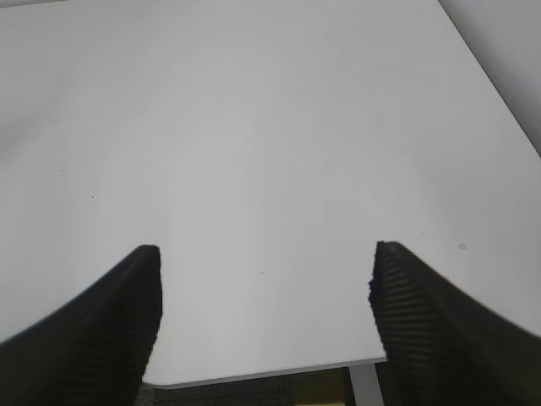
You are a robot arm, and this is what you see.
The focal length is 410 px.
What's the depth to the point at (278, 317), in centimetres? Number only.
34.2
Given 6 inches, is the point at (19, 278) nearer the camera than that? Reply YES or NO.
NO
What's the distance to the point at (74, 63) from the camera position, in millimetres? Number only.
551
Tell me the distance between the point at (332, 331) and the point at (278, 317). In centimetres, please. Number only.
4.5
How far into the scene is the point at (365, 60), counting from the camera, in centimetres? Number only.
53.2
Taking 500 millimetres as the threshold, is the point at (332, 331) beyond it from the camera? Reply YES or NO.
NO
